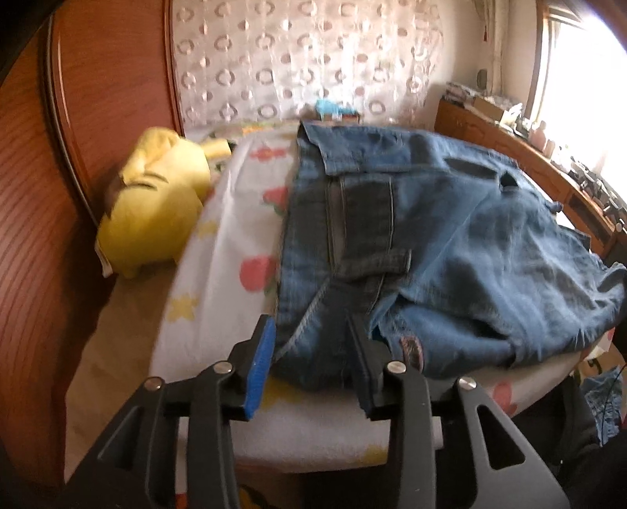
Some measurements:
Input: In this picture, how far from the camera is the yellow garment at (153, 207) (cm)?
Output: About 35.2 centimeters
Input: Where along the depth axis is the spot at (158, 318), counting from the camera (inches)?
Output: About 15.1 inches
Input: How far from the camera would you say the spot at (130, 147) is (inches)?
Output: About 21.8 inches
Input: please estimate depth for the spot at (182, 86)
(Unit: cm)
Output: About 137.9 centimeters
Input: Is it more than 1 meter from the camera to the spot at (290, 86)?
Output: Yes
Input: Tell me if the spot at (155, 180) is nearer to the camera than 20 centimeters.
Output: No
